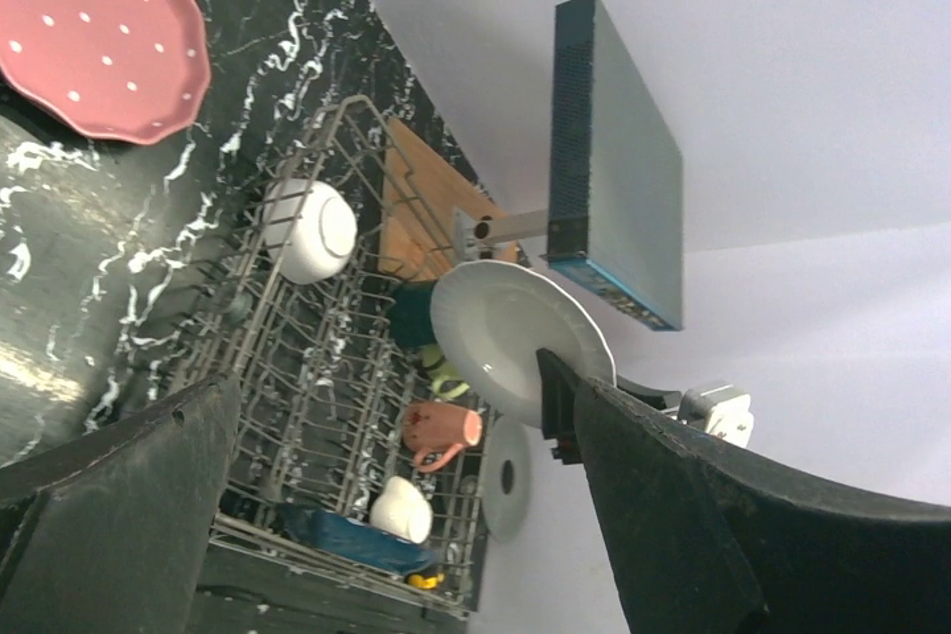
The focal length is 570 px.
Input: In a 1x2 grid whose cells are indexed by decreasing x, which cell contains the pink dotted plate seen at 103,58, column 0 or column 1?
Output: column 1
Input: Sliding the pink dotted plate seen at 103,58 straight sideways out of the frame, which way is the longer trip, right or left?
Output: right
